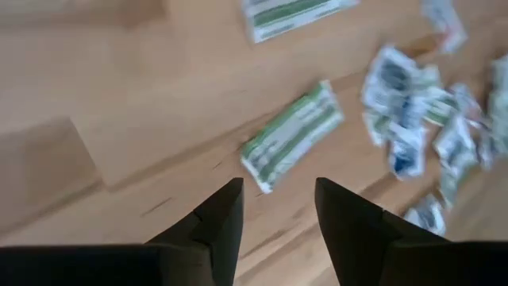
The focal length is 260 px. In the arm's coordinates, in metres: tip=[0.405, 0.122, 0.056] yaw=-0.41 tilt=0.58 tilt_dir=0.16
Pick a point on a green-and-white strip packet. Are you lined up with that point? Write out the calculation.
Green-and-white strip packet: at (293, 135)
Spot straight below the gripper: (226, 168)
Offset right in the picture ≈ 0.050 m
Offset up in the picture ≈ 0.022 m
Picture right, in the arm's axes = (cos(yaw), sin(yaw)) = (cos(-0.41), sin(-0.41)) = (0.917, -0.399)
Picture up, in the arm's axes = (-sin(yaw), cos(yaw)) = (0.399, 0.917)
Move = offset right × picture right + offset up × picture up = 0.050 × (0.917, -0.399) + 0.022 × (0.399, 0.917) = (0.055, 0.000) m
New position = tip + move = (0.405, 0.122) + (0.055, 0.000) = (0.460, 0.122) m
Distance to move = √(0.055² + 0.000²) = 0.055 m
Lined up (within 0.02 m)? 0.055 ≥ 0.02, so no
